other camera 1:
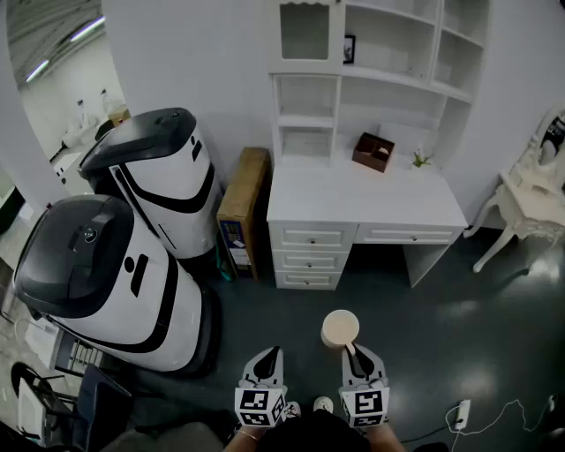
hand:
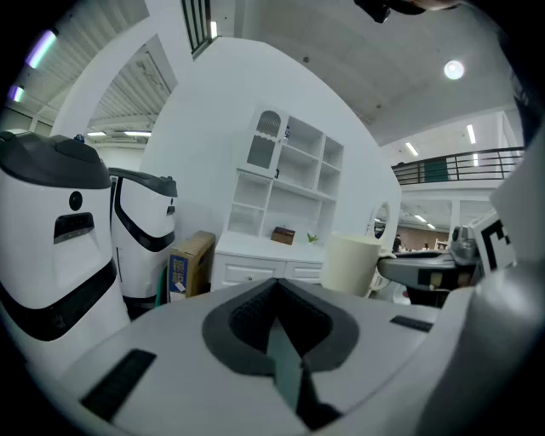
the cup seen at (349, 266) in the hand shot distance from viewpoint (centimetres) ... 15
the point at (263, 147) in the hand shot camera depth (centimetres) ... 94
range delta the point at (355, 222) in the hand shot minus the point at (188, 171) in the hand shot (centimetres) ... 51
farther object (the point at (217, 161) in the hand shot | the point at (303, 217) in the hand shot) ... point at (303, 217) in the hand shot
